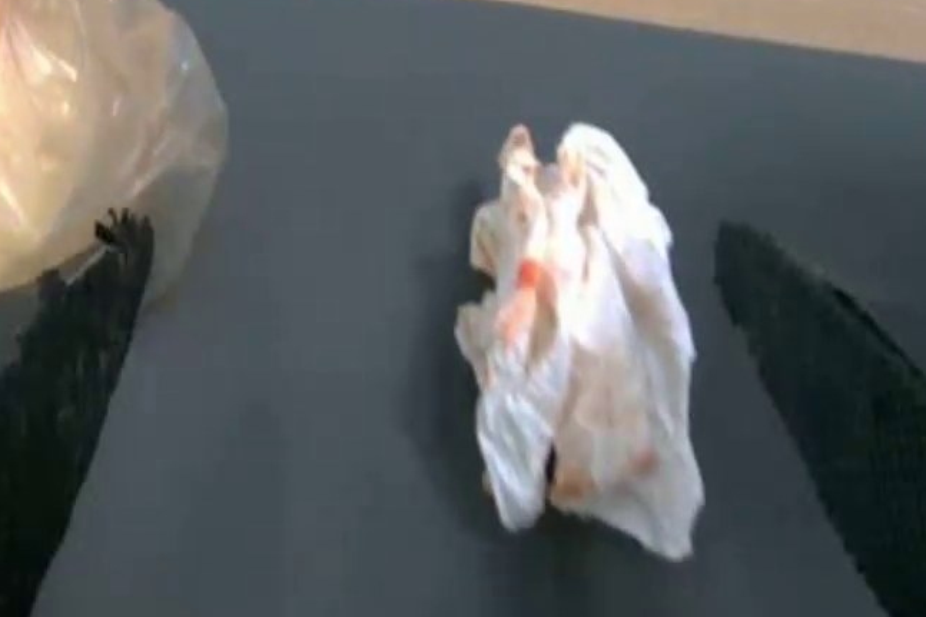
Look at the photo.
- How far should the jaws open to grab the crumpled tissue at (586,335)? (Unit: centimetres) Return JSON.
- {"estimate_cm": 4.4}
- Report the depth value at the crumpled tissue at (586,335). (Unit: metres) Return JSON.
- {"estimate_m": 0.120}
